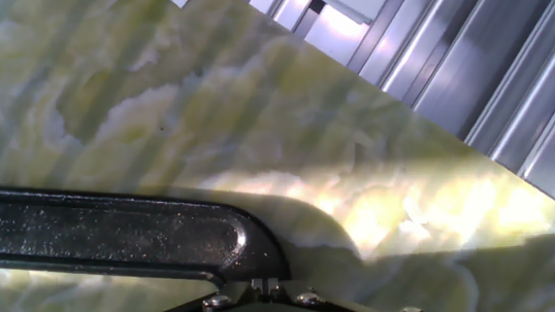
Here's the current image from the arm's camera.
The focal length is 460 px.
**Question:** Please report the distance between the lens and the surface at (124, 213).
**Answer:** Roughly 26.4 centimetres.

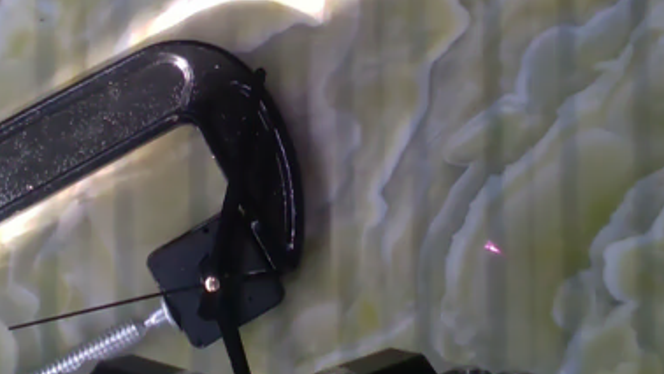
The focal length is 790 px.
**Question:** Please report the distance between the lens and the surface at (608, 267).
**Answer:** Roughly 43.4 centimetres.

